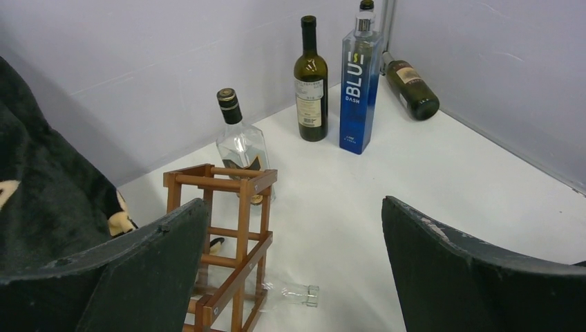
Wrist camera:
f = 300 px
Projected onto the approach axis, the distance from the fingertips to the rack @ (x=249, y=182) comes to 147 mm.
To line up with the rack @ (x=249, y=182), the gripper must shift left.
